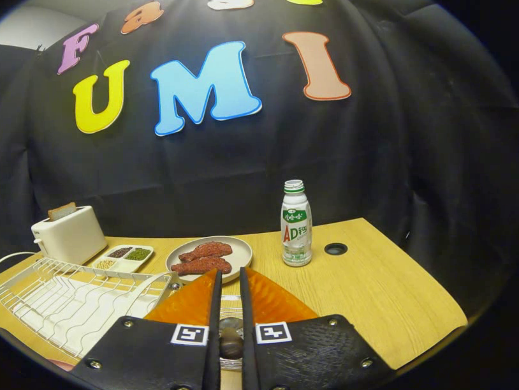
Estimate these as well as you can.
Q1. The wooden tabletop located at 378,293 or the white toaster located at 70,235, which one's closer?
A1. the wooden tabletop

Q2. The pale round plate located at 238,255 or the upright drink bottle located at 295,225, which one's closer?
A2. the upright drink bottle

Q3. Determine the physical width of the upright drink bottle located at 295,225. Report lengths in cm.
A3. 5.9 centimeters

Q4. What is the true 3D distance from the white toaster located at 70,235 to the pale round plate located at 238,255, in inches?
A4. 17.9 inches

